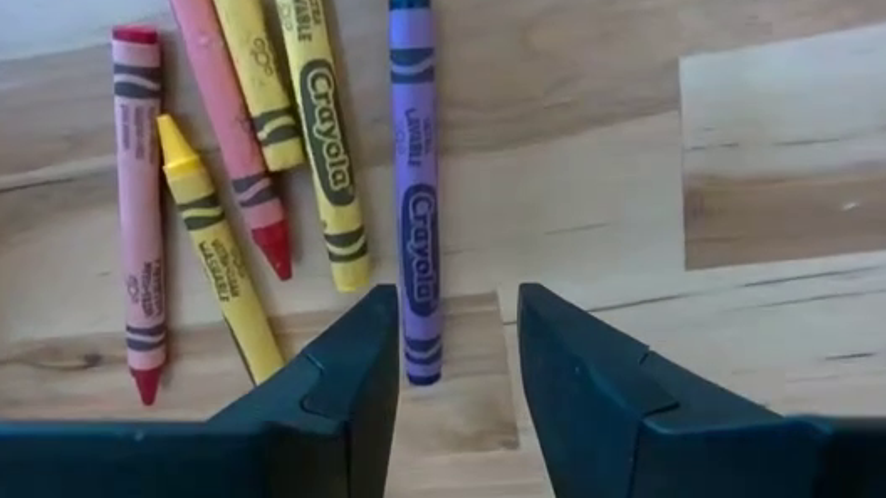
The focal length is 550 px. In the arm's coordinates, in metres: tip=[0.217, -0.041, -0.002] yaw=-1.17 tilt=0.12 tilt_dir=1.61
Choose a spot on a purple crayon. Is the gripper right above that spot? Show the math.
Purple crayon: at (413, 197)
Going straight down, the gripper lands at: (464, 285)
Error right in the picture ≈ -0.012 m
Error up in the picture ≈ 0.021 m
Picture right, in the arm's axes = (cos(yaw), sin(yaw)) = (cos(-1.17), sin(-1.17)) = (0.390, -0.921)
Picture up, in the arm's axes = (-sin(yaw), cos(yaw)) = (0.921, 0.390)
Move = error right × picture right + error up × picture up = -0.012 × (0.390, -0.921) + 0.021 × (0.921, 0.390) = (0.015, 0.019) m
Goal = tip + move = (0.217, -0.041) + (0.015, 0.019) = (0.232, -0.022) m
Distance to move = √(0.015² + 0.019²) = 0.024 m
Lined up (within 0.02 m)? 0.024 ≥ 0.02, so no
